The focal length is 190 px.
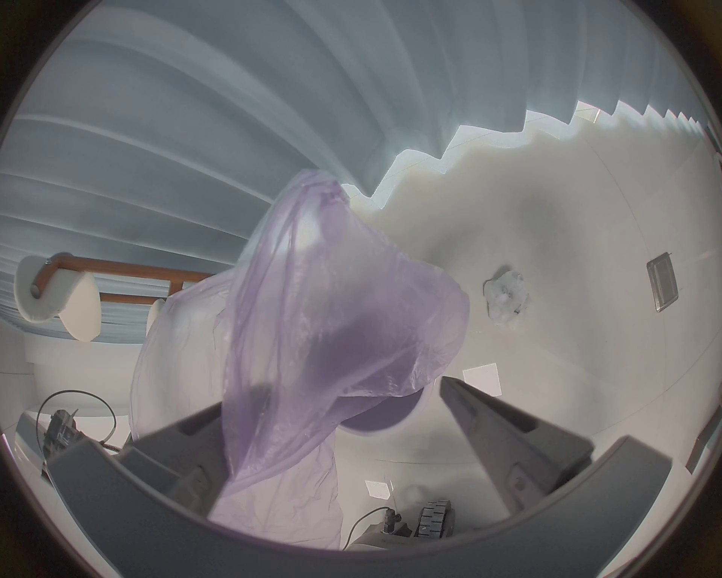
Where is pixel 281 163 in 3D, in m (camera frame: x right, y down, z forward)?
(-0.191, -0.307, 0.406)

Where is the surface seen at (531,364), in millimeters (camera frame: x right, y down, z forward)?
(353, 154, 302)

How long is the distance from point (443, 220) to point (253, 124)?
0.492 m

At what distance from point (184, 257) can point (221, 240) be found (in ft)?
0.590

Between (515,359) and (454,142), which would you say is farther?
(454,142)

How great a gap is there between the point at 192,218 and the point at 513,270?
2.591ft

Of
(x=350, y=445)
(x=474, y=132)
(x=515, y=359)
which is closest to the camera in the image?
(x=515, y=359)

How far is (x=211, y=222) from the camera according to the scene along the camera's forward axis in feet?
1.449

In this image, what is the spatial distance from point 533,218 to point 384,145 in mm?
406

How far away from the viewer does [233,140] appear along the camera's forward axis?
0.298 metres

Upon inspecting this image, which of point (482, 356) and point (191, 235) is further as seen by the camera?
point (191, 235)

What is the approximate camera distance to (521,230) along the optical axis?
1.143 feet

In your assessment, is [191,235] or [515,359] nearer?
[515,359]

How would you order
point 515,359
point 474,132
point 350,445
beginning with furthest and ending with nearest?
point 350,445
point 474,132
point 515,359

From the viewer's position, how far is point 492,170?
38.7 centimetres

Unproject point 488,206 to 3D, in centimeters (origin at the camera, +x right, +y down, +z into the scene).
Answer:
(30.5, -19.9, 39.0)

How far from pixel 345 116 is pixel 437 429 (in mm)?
723

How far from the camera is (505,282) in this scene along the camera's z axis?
1.028ft

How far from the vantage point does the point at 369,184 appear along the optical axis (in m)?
0.482

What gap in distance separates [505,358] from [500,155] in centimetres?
49.8

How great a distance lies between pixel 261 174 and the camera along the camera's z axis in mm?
386

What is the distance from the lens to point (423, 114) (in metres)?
0.313

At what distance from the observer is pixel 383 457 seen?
1.431 ft
